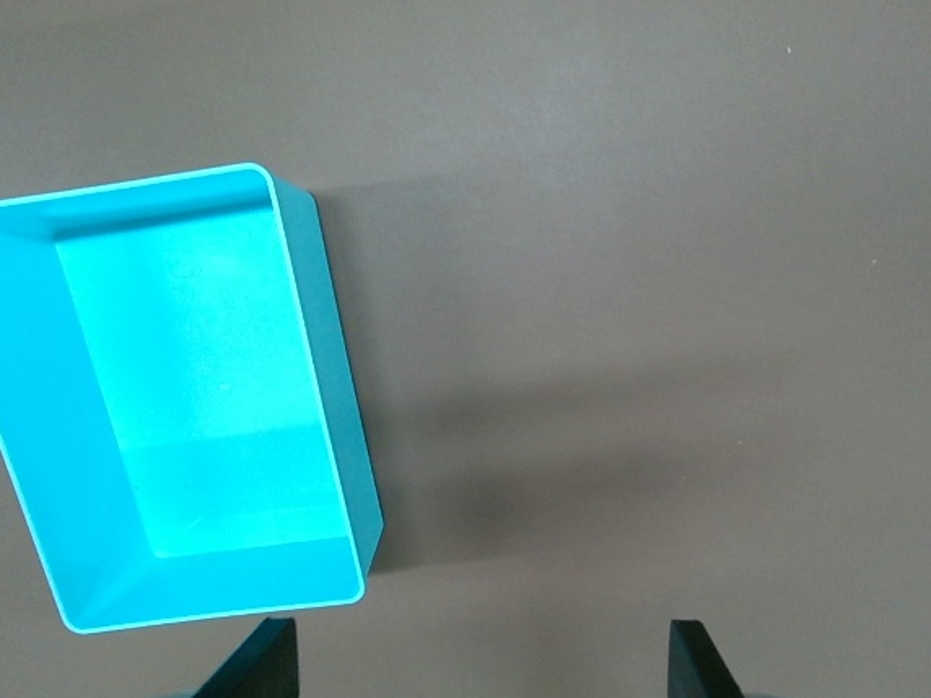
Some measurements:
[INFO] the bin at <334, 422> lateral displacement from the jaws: Left 13.0 cm
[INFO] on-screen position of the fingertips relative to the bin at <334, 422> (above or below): Below
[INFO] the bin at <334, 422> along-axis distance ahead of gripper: 29.8 cm
